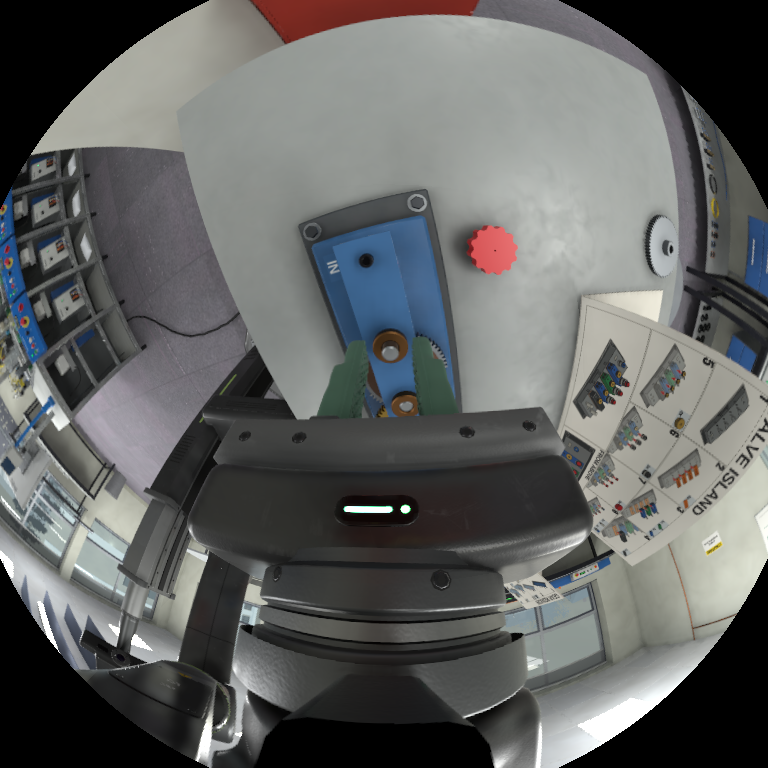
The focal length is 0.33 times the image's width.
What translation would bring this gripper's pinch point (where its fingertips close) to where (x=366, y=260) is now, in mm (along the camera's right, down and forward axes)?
(-15, -62, -6)

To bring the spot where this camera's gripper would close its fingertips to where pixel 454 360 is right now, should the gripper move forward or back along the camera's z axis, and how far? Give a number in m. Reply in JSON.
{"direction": "forward", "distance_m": 0.118}

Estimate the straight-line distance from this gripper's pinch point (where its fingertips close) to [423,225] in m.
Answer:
0.122

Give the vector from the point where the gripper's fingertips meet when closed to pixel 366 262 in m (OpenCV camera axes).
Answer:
(-0.015, -0.061, -0.005)

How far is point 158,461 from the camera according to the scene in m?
2.176

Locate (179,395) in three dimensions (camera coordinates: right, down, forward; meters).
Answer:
(-1.569, 0.088, 1.508)

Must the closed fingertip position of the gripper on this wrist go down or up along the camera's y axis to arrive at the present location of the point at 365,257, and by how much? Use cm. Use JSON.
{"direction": "up", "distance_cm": 6.4}

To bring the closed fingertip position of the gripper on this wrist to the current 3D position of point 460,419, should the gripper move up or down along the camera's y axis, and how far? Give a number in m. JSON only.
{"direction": "down", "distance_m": 0.031}

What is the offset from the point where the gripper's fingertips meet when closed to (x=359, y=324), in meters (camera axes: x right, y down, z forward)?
(-0.022, -0.024, 0.024)

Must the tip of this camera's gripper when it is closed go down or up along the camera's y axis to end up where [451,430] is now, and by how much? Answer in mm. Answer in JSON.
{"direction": "down", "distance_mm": 34}

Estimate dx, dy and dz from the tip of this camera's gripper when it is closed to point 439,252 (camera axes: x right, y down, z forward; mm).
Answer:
(48, -103, 50)

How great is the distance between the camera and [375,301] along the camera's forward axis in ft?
0.577

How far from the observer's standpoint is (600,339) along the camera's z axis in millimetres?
225

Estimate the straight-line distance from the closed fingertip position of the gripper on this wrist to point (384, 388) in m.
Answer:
0.063

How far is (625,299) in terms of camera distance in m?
0.217

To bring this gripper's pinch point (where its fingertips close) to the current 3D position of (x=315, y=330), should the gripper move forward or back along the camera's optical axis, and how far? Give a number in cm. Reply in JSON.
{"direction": "forward", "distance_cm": 11.0}

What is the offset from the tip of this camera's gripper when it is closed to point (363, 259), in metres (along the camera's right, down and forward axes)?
(-0.017, -0.063, -0.007)
